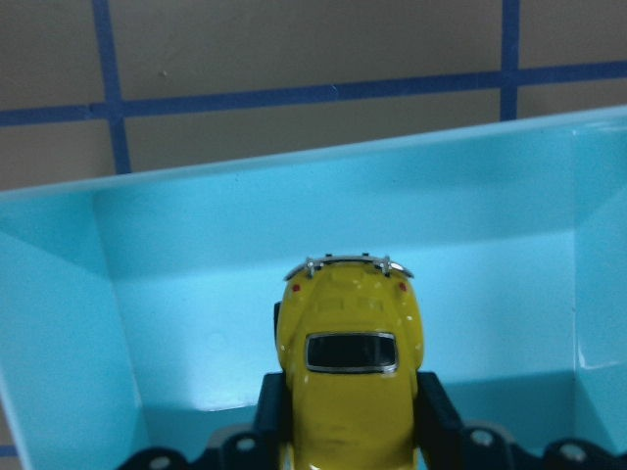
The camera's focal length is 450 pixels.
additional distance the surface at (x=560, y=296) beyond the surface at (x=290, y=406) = 15 cm
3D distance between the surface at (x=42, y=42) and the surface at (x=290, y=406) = 27 cm
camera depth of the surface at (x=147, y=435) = 32 cm
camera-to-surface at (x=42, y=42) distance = 27 cm
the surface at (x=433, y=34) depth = 26 cm
